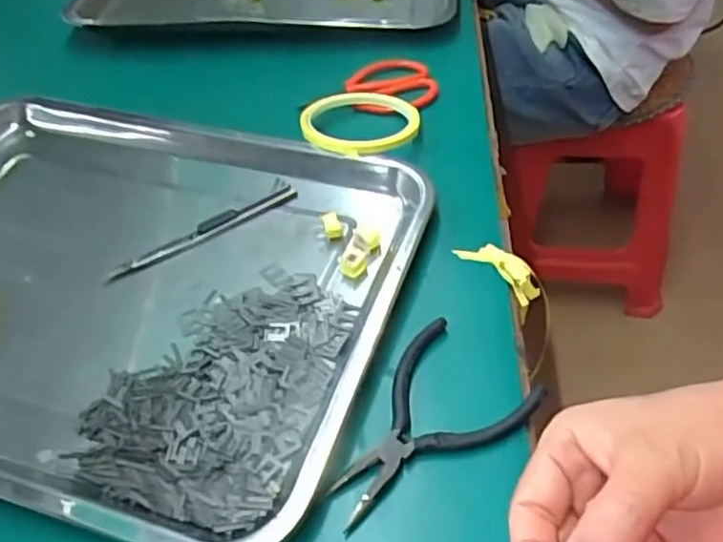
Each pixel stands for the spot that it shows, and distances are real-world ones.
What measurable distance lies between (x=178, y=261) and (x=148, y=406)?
112 millimetres

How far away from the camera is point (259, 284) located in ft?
1.42

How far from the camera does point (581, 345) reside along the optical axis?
1.27m

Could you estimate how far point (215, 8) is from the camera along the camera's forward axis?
2.240 feet

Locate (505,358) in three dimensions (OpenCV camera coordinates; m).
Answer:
(0.086, 0.052, 0.393)

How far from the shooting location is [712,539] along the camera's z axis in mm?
268

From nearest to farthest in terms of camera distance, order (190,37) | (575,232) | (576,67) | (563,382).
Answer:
(190,37)
(576,67)
(575,232)
(563,382)

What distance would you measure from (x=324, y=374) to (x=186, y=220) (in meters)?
0.17

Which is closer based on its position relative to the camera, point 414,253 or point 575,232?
point 414,253

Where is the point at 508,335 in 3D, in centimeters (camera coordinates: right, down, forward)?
(8.9, 3.9, 40.1)

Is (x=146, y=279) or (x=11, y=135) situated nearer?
(x=146, y=279)

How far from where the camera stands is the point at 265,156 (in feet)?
1.63

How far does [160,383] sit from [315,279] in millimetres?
110

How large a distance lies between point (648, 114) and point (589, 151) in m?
0.10

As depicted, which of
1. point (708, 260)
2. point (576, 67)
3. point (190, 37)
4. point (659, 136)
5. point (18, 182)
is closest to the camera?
point (18, 182)

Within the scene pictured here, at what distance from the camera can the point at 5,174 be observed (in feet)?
1.74

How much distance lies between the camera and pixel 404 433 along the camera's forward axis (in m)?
0.35

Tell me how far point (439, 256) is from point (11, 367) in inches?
10.51

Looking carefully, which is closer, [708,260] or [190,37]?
[190,37]

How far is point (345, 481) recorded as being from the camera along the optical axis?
0.34m

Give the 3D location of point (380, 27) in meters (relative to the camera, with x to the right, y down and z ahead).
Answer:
(0.018, -0.223, 0.605)

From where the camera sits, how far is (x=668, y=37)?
836 millimetres

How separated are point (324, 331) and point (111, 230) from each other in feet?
0.60
